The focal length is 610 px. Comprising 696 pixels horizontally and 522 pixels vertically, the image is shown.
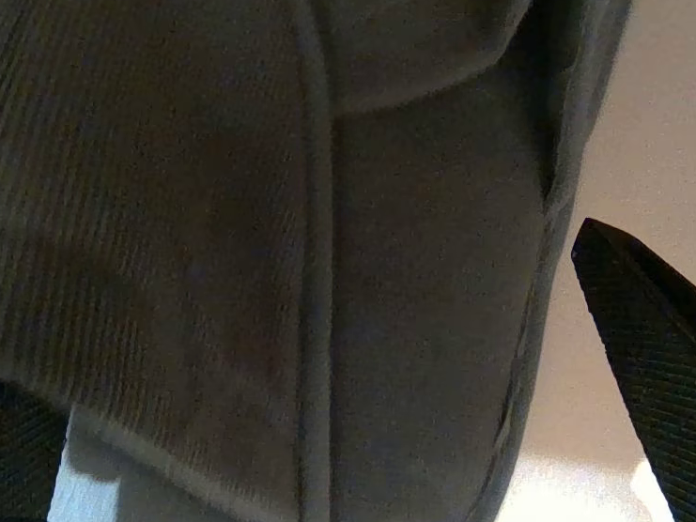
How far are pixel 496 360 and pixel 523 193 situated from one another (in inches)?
1.76

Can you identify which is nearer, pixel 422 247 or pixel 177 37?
pixel 177 37

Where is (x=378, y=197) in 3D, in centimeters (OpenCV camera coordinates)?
(0.7, -1.6, 15.2)

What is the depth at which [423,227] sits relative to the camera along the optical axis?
0.510 feet

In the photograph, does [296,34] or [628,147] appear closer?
[296,34]

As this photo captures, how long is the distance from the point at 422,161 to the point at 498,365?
5.8 cm

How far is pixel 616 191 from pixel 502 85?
0.061 metres

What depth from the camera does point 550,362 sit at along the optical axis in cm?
17.9

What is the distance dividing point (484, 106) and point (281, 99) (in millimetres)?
55

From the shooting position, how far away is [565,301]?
177 mm

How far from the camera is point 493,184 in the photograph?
0.161 meters

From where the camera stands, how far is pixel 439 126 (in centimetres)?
15.6

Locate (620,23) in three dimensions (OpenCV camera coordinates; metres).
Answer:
(0.085, -0.075, 0.197)

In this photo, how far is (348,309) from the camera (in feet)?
0.497

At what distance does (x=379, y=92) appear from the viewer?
151mm

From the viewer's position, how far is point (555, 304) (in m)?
0.175

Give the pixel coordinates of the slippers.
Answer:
[221,224]
